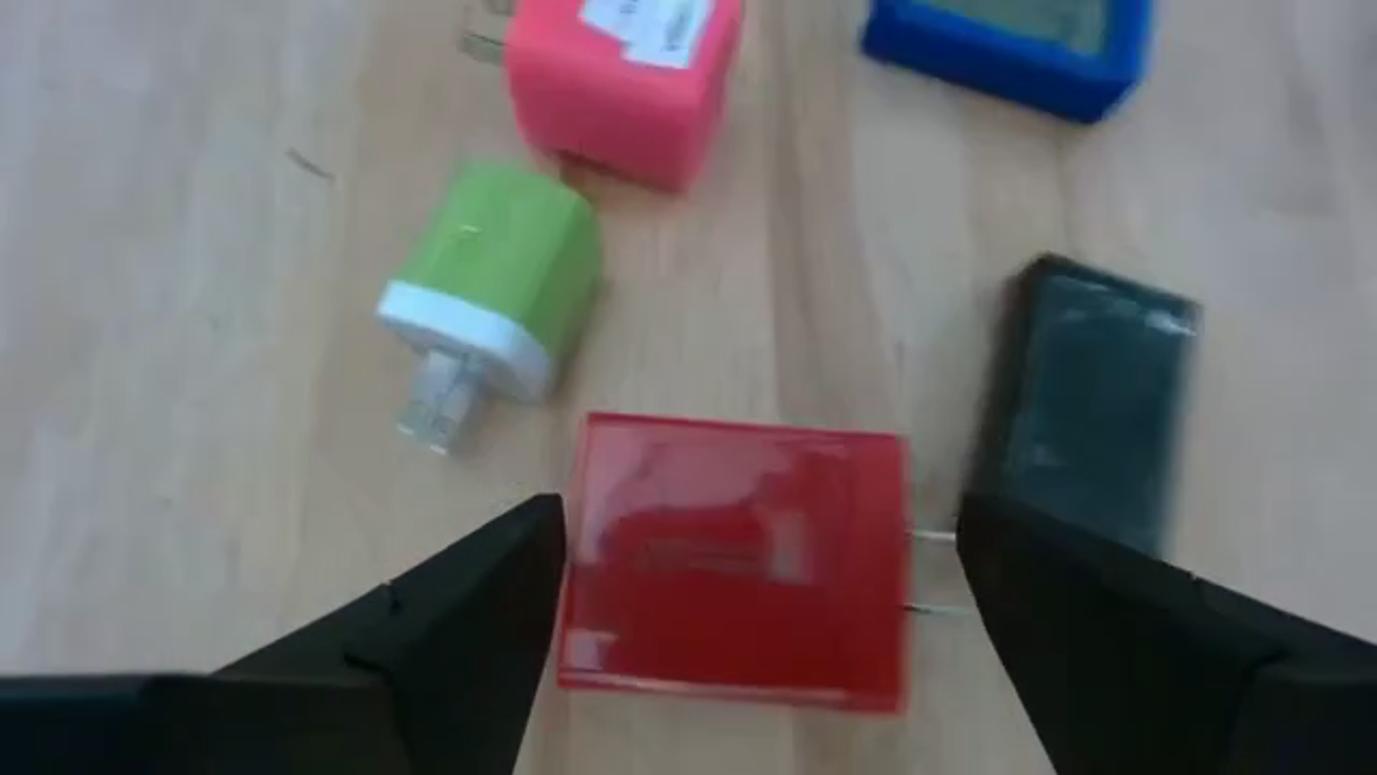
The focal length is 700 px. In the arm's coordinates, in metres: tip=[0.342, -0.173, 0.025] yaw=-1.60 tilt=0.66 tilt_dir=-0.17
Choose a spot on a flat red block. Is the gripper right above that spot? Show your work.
Flat red block: pixel (736, 562)
Spot straight below the gripper: (749, 522)
Error right in the image ≈ -0.002 m
Error up in the image ≈ -0.006 m
Image right, in the arm's axes = (cos(yaw), sin(yaw)) = (cos(-1.60), sin(-1.60)) = (-0.029, -1.000)
Image up, in the arm's axes = (-sin(yaw), cos(yaw)) = (1.000, -0.029)
Move = error right × image right + error up × image up = -0.002 × (-0.029, -1.000) + (-0.006) × (1.000, -0.029) = (-0.006, 0.002) m
Goal = tip + move = (0.342, -0.173) + (-0.006, 0.002) = (0.336, -0.171) m
Distance to move = √((-0.006)² + 0.002²) = 0.006 m
Lined up (within 0.02 m)? 0.006 < 0.02, so yes
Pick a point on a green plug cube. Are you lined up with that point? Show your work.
Green plug cube: pixel (491, 274)
Spot straight below the gripper: (749, 522)
Error right in the image ≈ -0.045 m
Error up in the image ≈ 0.043 m
Image right, in the arm's axes = (cos(yaw), sin(yaw)) = (cos(-1.60), sin(-1.60)) = (-0.029, -1.000)
Image up, in the arm's axes = (-sin(yaw), cos(yaw)) = (1.000, -0.029)
Move = error right × image right + error up × image up = -0.045 × (-0.029, -1.000) + 0.043 × (1.000, -0.029) = (0.044, 0.044) m
Goal = tip + move = (0.342, -0.173) + (0.044, 0.044) = (0.386, -0.129) m
Distance to move = √(0.044² + 0.044²) = 0.062 m
Lined up (within 0.02 m)? 0.062 ≥ 0.02, so no
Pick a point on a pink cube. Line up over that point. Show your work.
Pink cube: pixel (625, 78)
Spot straight below the gripper: (749, 522)
Error right in the image ≈ -0.023 m
Error up in the image ≈ 0.080 m
Image right, in the arm's axes = (cos(yaw), sin(yaw)) = (cos(-1.60), sin(-1.60)) = (-0.029, -1.000)
Image up, in the arm's axes = (-sin(yaw), cos(yaw)) = (1.000, -0.029)
Move = error right × image right + error up × image up = -0.023 × (-0.029, -1.000) + 0.080 × (1.000, -0.029) = (0.081, 0.021) m
Goal = tip + move = (0.342, -0.173) + (0.081, 0.021) = (0.423, -0.152) m
Distance to move = √(0.081² + 0.021²) = 0.084 m
Lined up already (within 0.02 m)? 0.084 ≥ 0.02, so no
